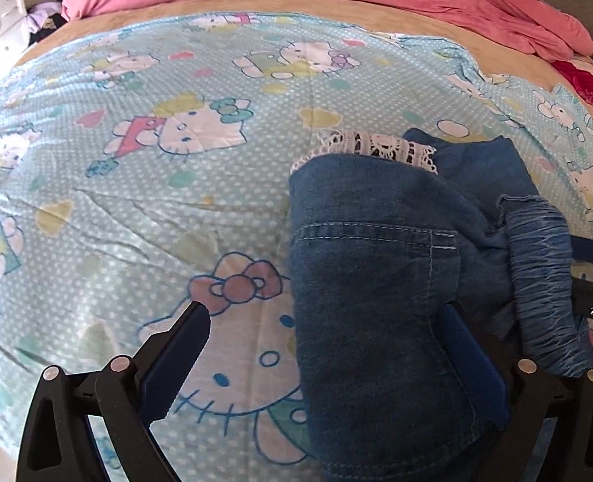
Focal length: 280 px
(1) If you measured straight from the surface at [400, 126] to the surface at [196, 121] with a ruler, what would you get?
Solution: 6.4 in
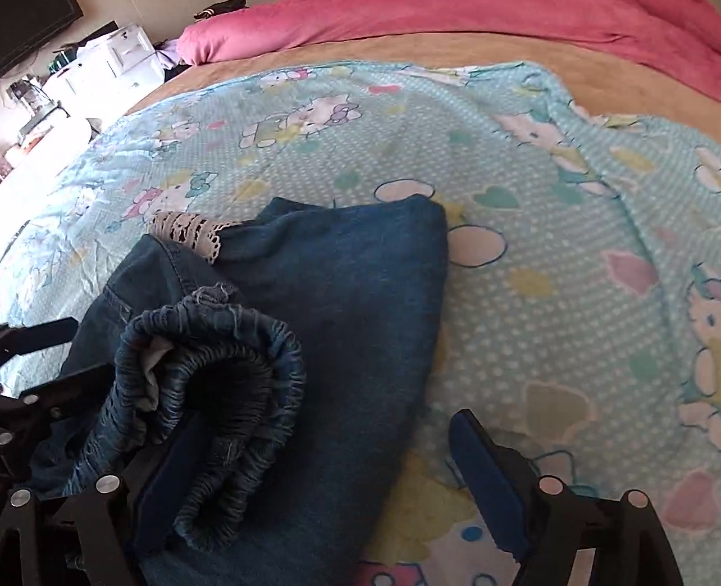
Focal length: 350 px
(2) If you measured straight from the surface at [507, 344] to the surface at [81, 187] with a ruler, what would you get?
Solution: 24.3 in
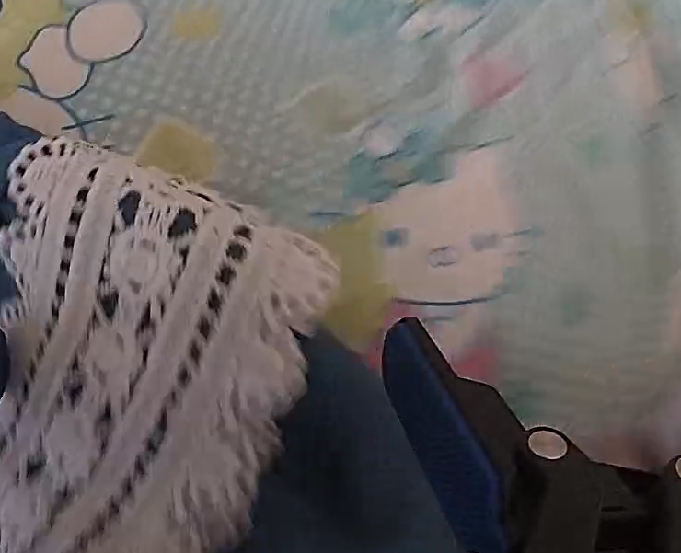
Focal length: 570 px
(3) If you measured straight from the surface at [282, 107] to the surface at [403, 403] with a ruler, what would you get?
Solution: 4.8 in
